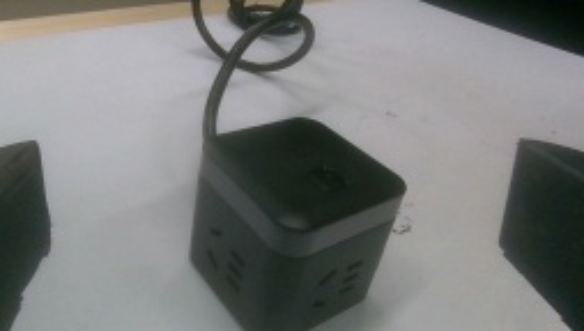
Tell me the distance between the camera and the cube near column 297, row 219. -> 0.157 meters
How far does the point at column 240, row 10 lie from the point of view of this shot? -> 0.465 meters
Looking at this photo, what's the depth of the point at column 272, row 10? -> 0.510 meters
